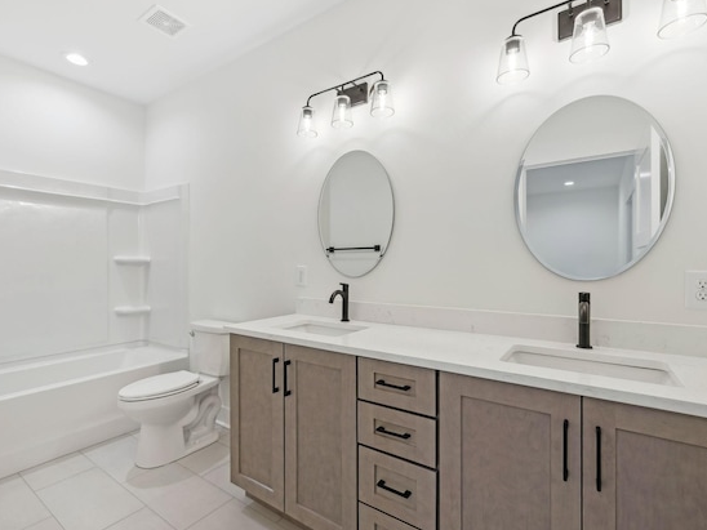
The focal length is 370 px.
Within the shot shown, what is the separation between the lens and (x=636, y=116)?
1.44 meters

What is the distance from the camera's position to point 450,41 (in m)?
1.82

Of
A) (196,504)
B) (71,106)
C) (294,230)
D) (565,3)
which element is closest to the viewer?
(565,3)

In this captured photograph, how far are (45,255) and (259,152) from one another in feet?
6.25

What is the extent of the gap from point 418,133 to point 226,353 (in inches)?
76.0

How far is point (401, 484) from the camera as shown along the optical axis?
51.8 inches

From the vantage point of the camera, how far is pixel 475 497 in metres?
1.17

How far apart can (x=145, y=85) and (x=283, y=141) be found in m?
1.62

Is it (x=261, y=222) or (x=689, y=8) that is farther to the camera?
(x=261, y=222)

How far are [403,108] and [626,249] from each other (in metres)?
1.21

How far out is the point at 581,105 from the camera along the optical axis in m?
1.53

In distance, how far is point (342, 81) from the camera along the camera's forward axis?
2.19 meters

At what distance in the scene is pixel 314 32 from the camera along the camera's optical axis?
2312 mm

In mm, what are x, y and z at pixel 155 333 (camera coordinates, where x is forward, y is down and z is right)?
(3288, 630, -1829)

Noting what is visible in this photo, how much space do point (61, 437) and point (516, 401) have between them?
2.73 metres

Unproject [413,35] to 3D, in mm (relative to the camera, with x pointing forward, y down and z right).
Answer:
(1933, -1183, 303)

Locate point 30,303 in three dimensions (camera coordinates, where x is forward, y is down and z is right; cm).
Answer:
(267, 29, -246)

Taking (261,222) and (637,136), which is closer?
(637,136)

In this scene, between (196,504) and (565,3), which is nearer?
(565,3)

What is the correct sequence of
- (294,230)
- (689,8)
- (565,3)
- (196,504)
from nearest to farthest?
1. (689,8)
2. (565,3)
3. (196,504)
4. (294,230)

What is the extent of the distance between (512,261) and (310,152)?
4.54ft

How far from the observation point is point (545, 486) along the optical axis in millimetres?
1065

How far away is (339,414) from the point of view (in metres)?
1.48
